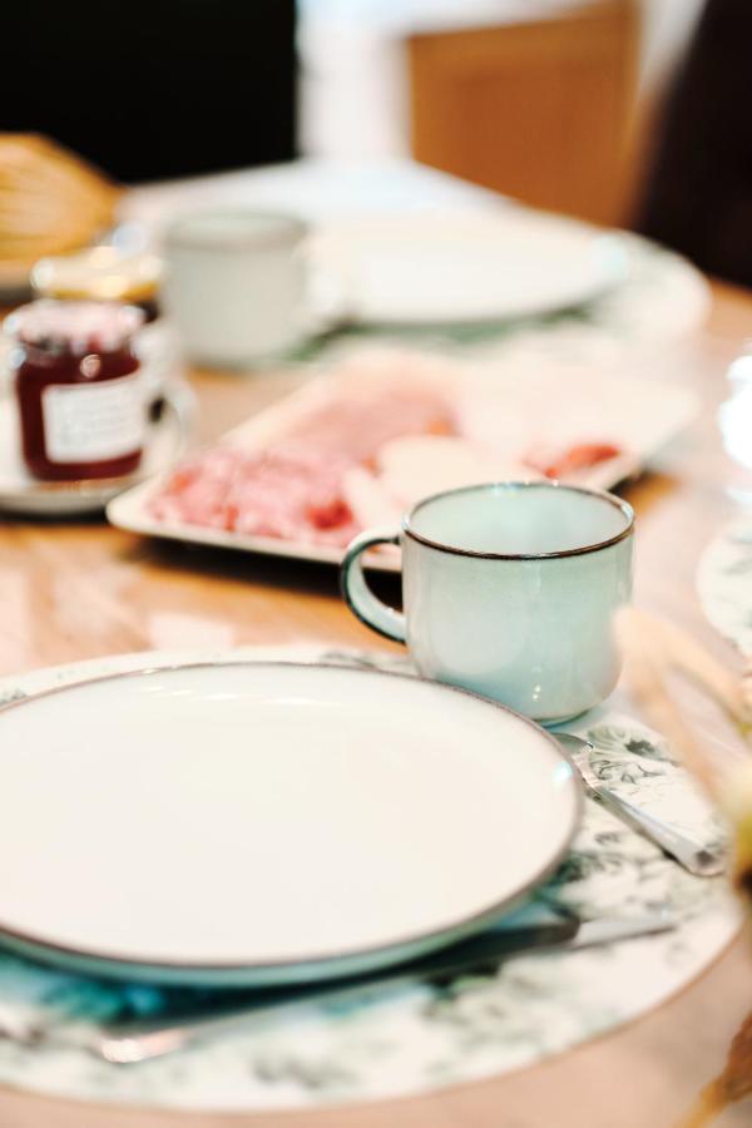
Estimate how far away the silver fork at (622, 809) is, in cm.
96.9
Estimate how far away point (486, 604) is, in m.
1.036
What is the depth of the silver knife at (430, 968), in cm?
90.2
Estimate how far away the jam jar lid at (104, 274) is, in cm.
147.7
